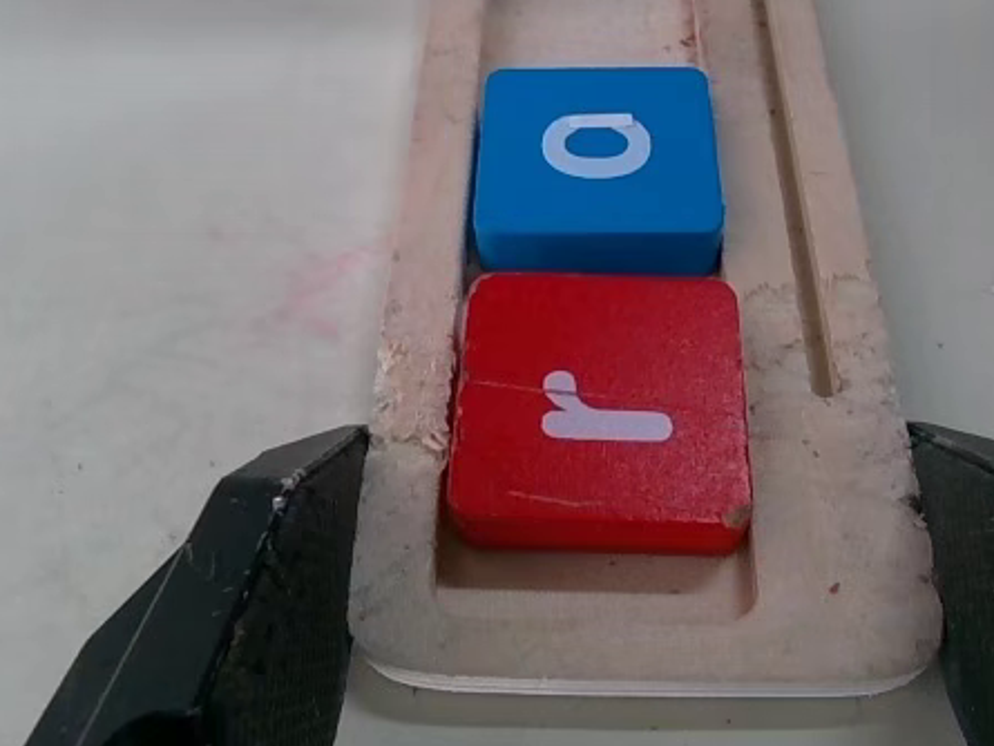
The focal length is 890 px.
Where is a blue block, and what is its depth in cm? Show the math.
Location: (599, 175)
Opposite edges: (476, 170), (718, 170)
Apparent size = 718 - 476 = 242 px
True size ≈ 3.0 cm
Distance = focal length * true size / apparent size = 890 * 3.0 / 242 = 11.0 cm
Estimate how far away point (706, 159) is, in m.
0.112
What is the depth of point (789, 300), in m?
0.109
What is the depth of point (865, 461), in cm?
9.7
